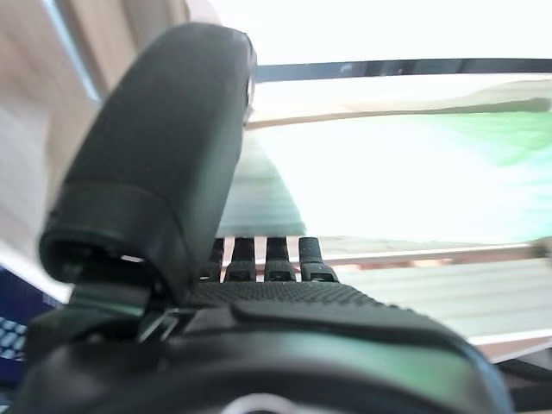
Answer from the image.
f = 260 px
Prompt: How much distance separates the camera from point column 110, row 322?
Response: 1.9 in.

